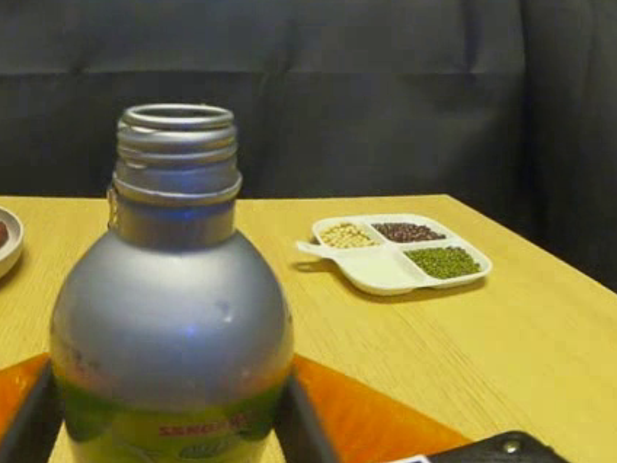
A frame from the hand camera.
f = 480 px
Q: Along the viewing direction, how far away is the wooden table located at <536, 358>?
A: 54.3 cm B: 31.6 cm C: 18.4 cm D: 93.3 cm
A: B
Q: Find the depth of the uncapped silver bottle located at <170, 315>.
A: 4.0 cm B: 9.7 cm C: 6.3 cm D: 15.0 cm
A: B
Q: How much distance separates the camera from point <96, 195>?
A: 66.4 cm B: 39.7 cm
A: A
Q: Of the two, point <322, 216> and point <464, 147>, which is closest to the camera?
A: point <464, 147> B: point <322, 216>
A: B
